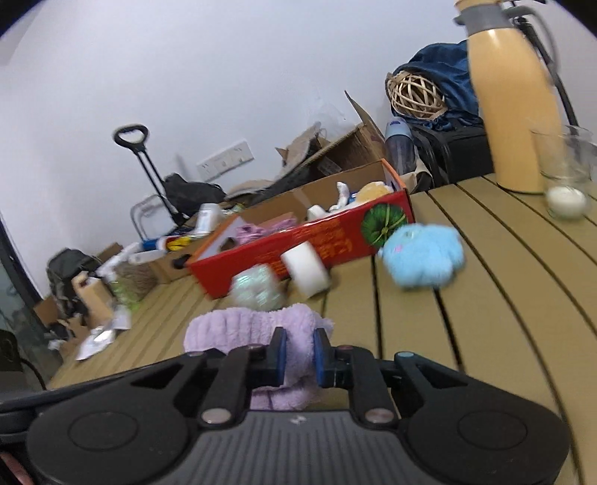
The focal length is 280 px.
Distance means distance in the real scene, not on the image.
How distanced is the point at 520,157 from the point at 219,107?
1.061 m

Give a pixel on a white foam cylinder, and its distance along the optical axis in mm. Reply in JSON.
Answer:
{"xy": [306, 270], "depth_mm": 295}

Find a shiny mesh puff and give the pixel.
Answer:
[258, 289]

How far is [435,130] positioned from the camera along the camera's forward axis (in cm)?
70.0

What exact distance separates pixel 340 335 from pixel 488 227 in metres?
0.227

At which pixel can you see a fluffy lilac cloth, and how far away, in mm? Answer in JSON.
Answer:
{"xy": [246, 328], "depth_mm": 153}

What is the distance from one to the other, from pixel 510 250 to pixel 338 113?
828 millimetres

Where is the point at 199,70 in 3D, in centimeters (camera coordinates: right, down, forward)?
(-41.2, -82.1, 87.4)

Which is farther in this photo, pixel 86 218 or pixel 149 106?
pixel 86 218

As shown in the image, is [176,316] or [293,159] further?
[293,159]

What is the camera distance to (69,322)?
2.834 feet

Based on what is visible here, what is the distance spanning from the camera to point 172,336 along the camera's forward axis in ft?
1.261

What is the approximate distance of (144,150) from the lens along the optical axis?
86.8 centimetres

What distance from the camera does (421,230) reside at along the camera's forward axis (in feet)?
0.880

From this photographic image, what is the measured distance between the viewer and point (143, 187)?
1191 mm

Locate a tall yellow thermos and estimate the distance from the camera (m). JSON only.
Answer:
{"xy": [511, 104], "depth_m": 0.239}

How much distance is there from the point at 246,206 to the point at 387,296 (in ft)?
1.552

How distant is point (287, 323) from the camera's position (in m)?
0.152

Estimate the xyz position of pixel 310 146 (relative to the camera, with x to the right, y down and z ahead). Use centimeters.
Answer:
(2.8, -32.9, 69.2)

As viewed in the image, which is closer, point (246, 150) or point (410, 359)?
point (410, 359)

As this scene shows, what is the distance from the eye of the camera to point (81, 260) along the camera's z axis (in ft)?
4.221

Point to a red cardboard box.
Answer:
[297,240]

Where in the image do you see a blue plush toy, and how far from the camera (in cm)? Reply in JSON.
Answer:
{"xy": [425, 257], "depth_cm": 24.0}
